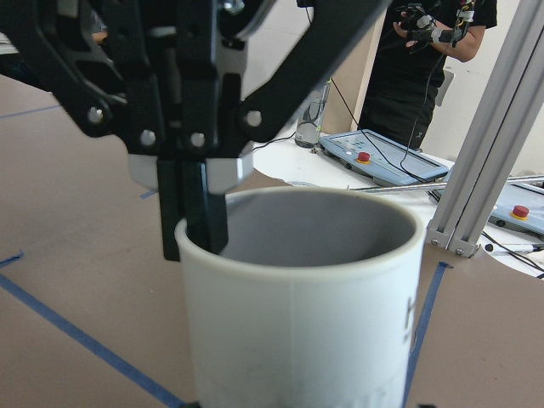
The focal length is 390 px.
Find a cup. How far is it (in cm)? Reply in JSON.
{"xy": [301, 310], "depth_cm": 9.3}
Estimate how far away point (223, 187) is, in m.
0.14
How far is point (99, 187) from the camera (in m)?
0.57
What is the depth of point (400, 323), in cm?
10.6
